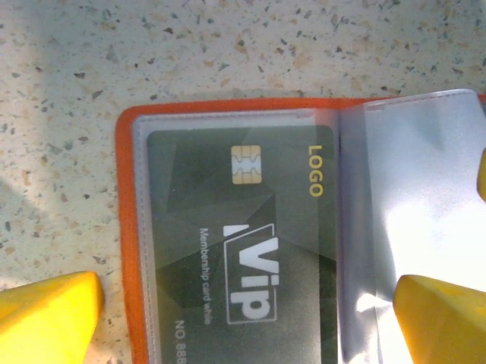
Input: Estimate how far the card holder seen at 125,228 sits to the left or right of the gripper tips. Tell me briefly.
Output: My estimate is 39 millimeters left.
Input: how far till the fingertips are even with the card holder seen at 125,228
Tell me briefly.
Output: 10 millimeters or so.
